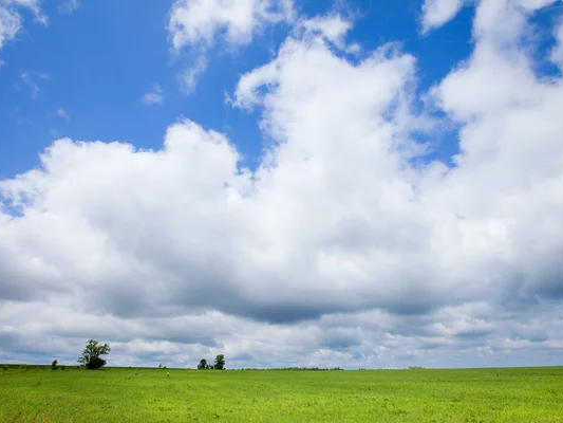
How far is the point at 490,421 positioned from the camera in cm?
2906

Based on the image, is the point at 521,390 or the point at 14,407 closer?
the point at 14,407

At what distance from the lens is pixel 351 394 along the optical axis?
49300mm

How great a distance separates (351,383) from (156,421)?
50.2 metres

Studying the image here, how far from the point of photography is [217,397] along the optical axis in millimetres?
47949

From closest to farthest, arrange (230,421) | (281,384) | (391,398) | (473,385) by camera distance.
(230,421), (391,398), (473,385), (281,384)

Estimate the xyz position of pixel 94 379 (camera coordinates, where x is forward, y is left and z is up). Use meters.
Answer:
(77.09, 37.42, -33.91)

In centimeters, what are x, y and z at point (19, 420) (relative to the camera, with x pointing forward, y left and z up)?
(3087, 2089, -1680)

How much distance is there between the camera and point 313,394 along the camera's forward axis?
1952 inches

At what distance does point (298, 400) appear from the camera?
43.6 meters

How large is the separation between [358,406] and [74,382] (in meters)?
56.4

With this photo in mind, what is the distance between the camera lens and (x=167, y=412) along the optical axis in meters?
35.3

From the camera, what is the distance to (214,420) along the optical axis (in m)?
31.6

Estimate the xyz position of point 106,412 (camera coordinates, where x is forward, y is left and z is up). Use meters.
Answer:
(34.73, 15.83, -18.36)

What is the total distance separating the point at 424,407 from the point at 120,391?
4006cm

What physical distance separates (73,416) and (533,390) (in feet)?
174

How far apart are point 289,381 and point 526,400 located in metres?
48.9

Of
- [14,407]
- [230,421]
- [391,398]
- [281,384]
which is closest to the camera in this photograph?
[230,421]

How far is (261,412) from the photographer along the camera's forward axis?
114ft

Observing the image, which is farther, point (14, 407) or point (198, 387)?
point (198, 387)

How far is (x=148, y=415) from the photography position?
33.9 m

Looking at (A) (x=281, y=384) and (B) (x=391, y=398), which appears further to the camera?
(A) (x=281, y=384)

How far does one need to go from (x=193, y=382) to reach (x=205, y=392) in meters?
23.6
